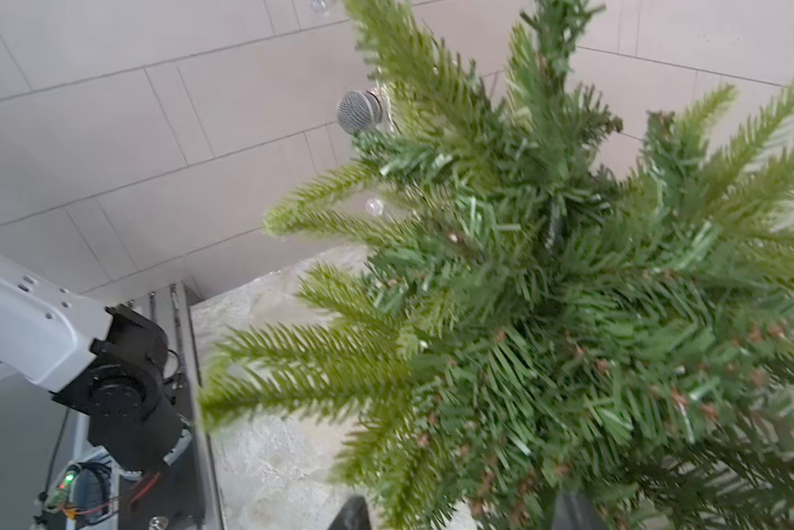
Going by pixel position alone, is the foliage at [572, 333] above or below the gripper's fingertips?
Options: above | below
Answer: above
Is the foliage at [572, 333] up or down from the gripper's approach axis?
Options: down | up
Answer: down
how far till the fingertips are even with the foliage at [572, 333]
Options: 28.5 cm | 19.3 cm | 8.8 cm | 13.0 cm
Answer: 8.8 cm
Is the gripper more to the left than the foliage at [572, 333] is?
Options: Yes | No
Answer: Yes
